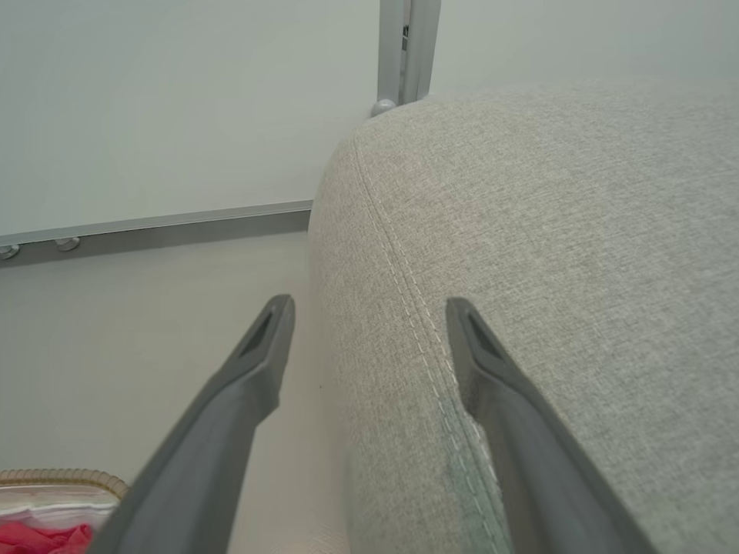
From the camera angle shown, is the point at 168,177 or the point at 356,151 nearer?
the point at 356,151

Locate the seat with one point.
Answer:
[594,270]

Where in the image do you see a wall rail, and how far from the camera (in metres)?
(95, 230), 0.578 metres

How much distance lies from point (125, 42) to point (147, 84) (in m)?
0.049

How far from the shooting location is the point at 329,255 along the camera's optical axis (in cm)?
24.2

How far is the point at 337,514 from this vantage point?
1.258 ft

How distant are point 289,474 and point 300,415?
66 mm

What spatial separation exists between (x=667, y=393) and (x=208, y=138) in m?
0.564

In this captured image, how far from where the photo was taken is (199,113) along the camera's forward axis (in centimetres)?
49.4

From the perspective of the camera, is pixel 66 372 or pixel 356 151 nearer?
pixel 356 151

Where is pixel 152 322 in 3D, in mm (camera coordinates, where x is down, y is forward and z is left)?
(68, 538, 319)

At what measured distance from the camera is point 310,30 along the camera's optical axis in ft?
1.496

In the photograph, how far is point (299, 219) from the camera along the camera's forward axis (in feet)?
2.312

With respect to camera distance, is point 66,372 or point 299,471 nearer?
point 299,471

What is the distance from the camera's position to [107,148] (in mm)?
496

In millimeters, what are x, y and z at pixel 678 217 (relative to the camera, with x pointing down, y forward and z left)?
(-26, 163, -133)

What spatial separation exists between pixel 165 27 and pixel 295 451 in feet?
1.681

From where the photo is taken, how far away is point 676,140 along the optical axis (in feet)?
0.679

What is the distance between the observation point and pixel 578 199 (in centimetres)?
17.7
